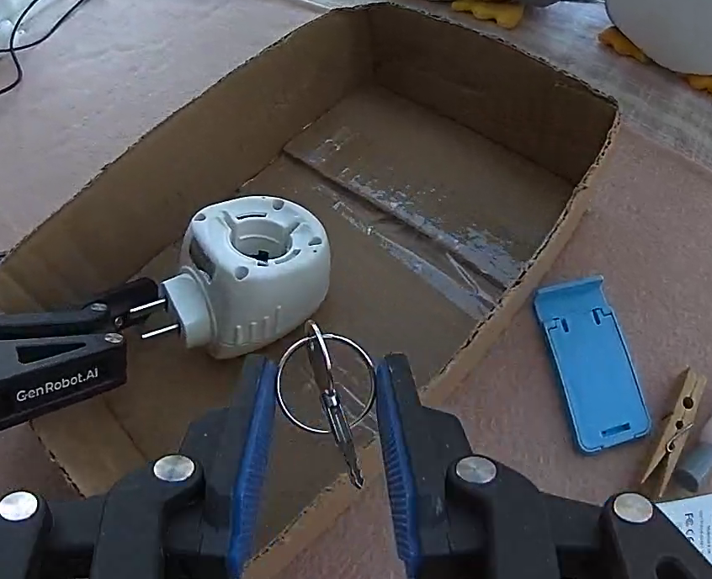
### What's nearer the camera in this picture, the blue phone stand at 594,363 or the white charger at 709,523?
the white charger

### For the log: distance between the white plug adapter at 257,284 and the white charger at 709,523, in centimeters?
approx. 19.9 centimeters

### Let me know the depth of the clothespin at 670,434. Answer in centimeters.
approx. 18.3 centimeters

### What's the distance from my viewpoint to the white plug adapter at 257,284, in centimeters?
approx. 18.6 centimeters

### What is the depth value of pixel 396,560, in centimeters?
approx. 18.2 centimeters

### What is the distance between the clothespin at 670,434 and pixel 518,55, measured point to point, in centimeters?
approx. 18.8 centimeters

